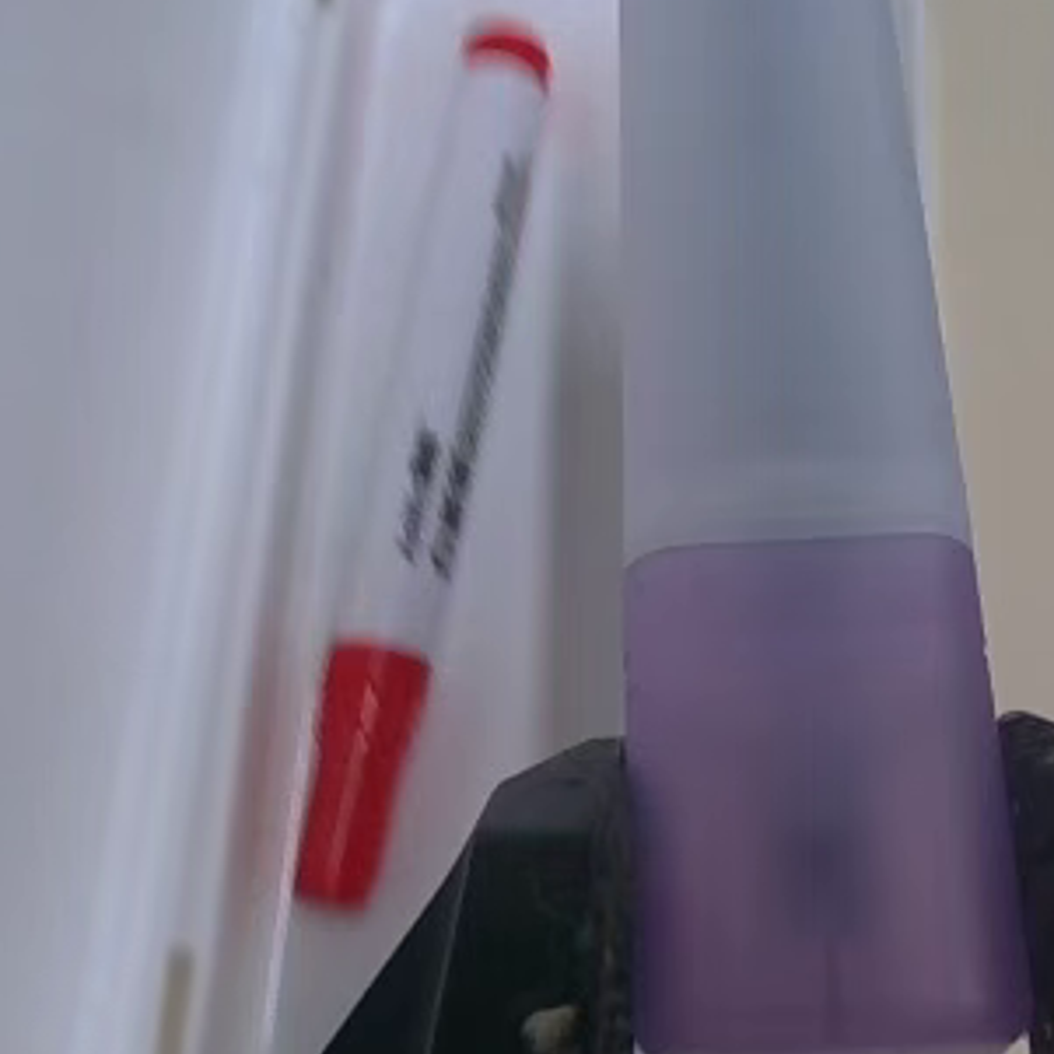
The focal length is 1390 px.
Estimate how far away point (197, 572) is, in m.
0.190
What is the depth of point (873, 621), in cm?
9.5
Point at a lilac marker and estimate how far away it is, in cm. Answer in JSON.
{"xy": [828, 912], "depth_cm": 8.7}
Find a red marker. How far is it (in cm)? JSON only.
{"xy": [477, 194], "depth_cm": 20.2}
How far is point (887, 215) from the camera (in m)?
0.111
